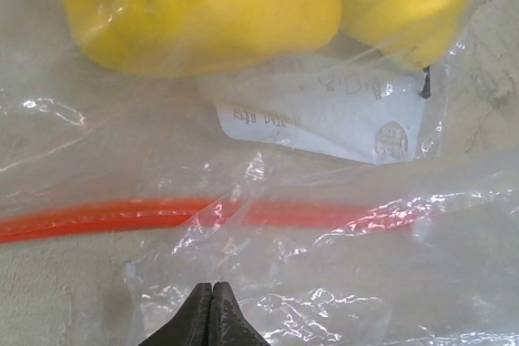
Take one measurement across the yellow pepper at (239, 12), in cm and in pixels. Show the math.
True span ~ 9.1 cm
Opposite edges: (67, 12), (341, 12)
Span in pixels = 341 - 67 = 274 px
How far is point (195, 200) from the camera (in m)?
0.184
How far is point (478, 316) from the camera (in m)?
0.302
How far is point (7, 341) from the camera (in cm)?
15.7
